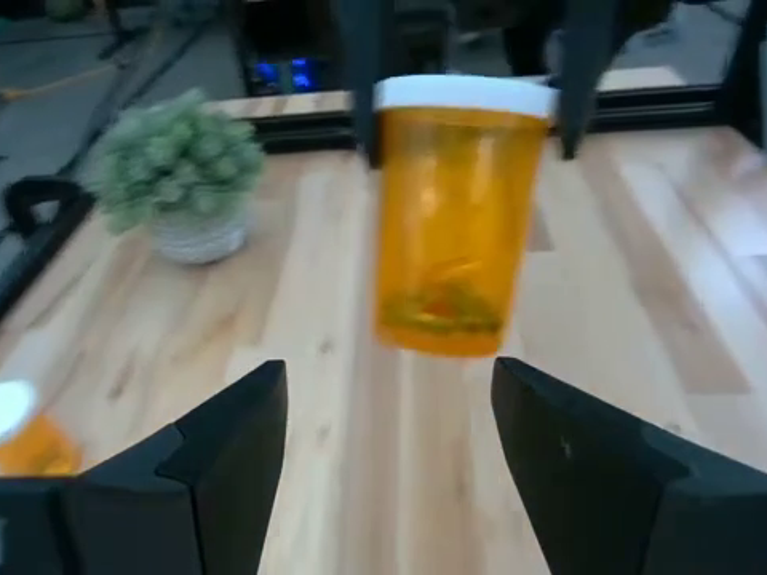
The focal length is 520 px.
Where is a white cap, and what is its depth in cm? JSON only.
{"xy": [427, 90], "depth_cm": 12.0}
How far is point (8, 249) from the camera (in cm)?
223.5
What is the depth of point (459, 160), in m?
0.124
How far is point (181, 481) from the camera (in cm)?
5.9
